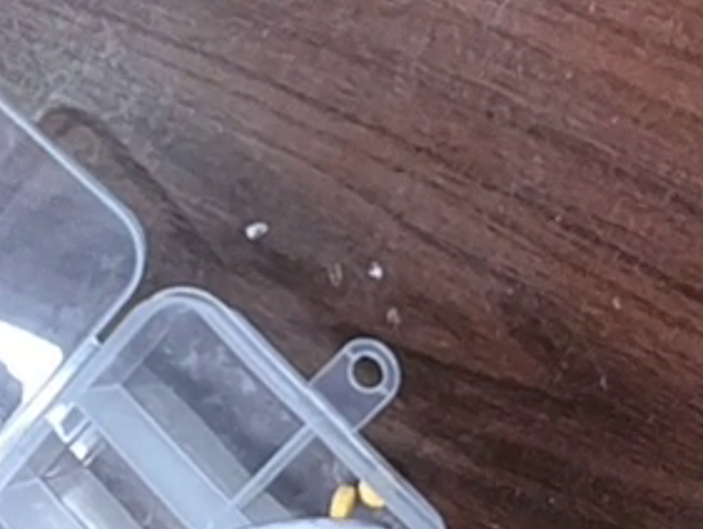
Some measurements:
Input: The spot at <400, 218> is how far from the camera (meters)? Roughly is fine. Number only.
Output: 0.14
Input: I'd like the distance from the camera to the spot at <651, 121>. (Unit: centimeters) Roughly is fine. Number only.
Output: 13
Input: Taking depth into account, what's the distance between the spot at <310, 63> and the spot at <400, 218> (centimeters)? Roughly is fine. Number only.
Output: 3
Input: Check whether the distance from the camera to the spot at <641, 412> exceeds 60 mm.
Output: Yes
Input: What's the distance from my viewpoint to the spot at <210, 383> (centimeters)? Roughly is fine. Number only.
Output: 14
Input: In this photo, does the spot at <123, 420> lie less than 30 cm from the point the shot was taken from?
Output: Yes
